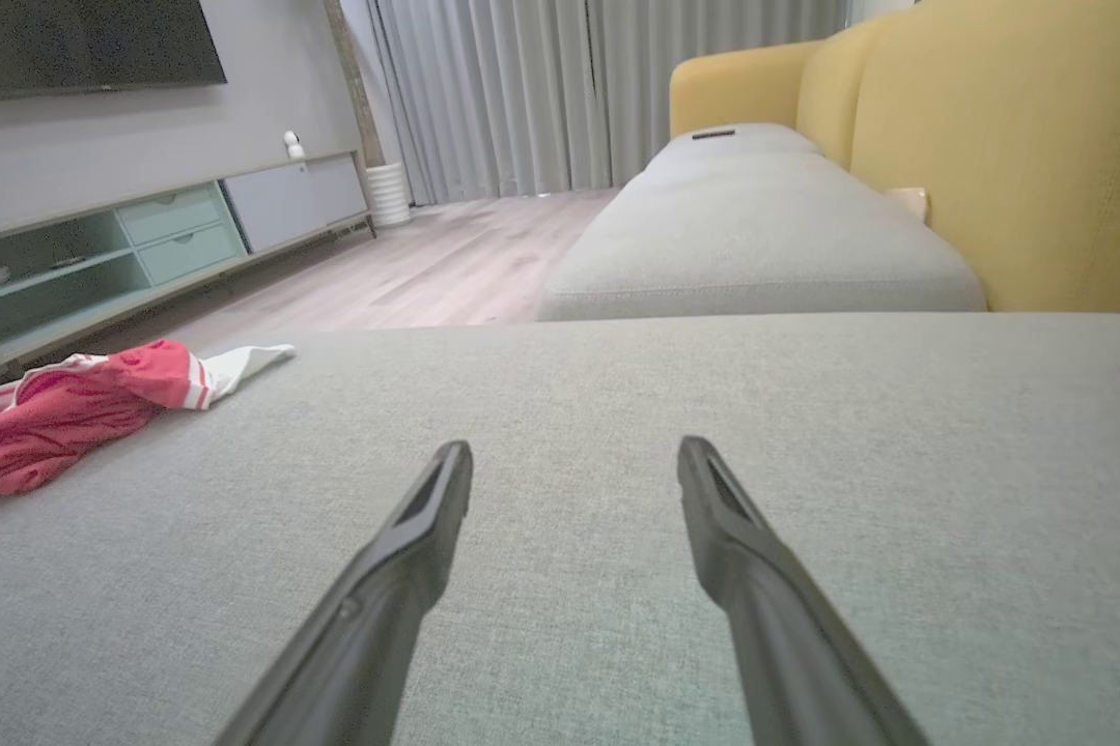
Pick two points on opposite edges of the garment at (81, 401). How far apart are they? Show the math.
Physical size ~ 6.4 cm
Opposite edges: (64, 361), (100, 444)
Size in pixels = sqrt((100 - 64)**2 + (444 - 361)**2) = 90 px
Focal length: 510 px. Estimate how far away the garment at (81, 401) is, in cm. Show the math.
Distance = focal length * physical size / size in pixels = 510 * 6.4 / 90 = 36.3 cm
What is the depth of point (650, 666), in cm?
17.5
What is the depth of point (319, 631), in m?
0.06
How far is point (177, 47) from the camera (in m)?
2.15
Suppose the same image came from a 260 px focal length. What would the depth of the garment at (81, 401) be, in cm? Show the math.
Distance = focal length * physical size / size in pixels = 260 * 6.4 / 90 = 18.5 cm
